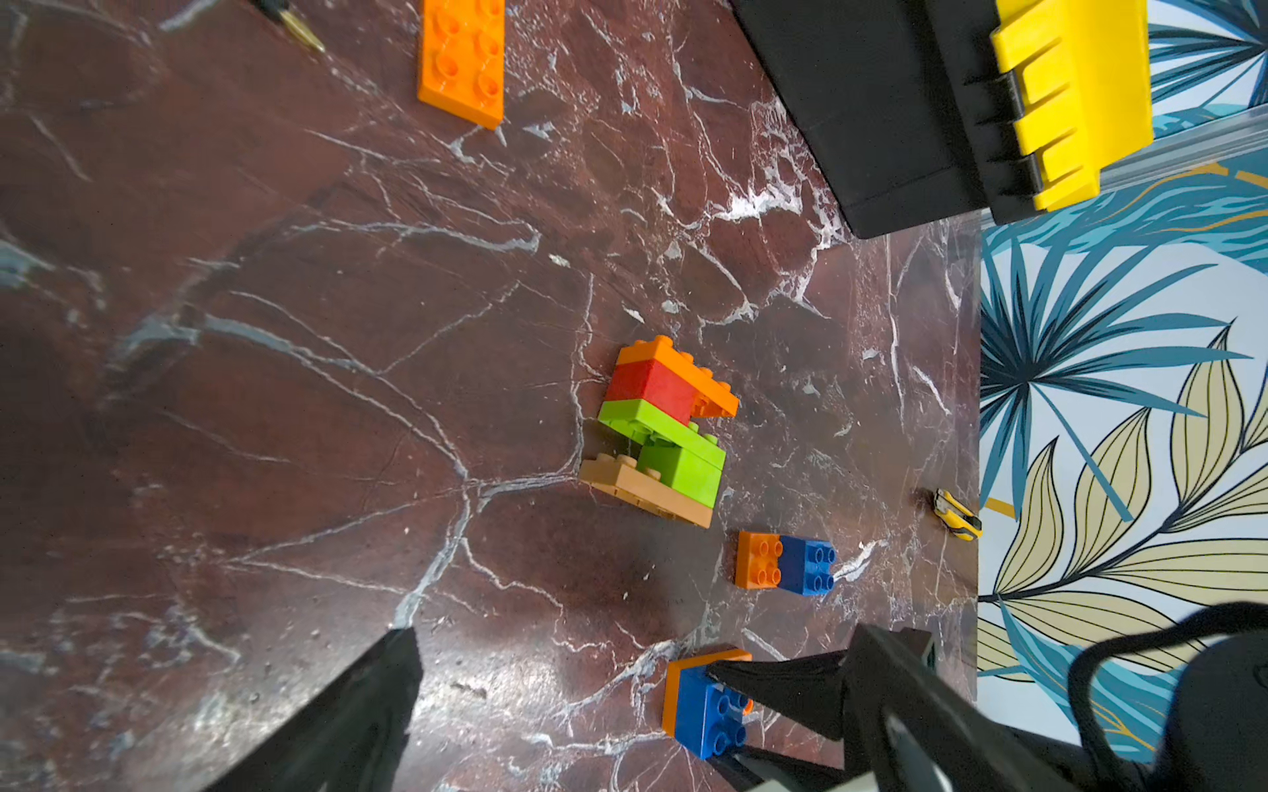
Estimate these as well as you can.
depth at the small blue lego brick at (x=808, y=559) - 28.5 centimetres
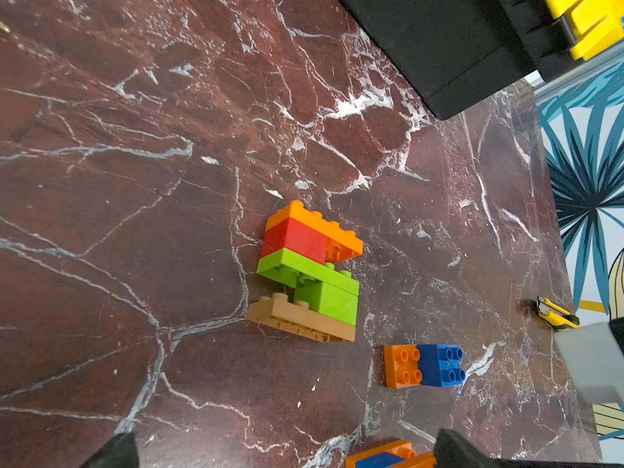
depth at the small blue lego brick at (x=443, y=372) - 25.1 centimetres
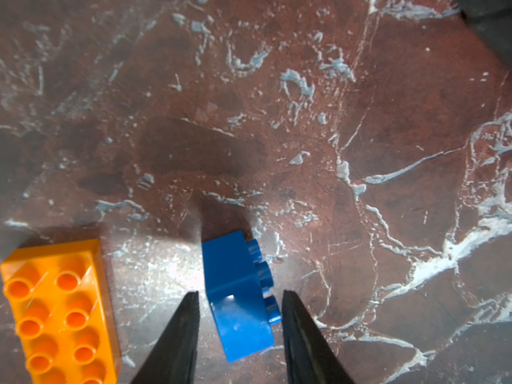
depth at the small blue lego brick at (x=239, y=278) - 9.0 centimetres
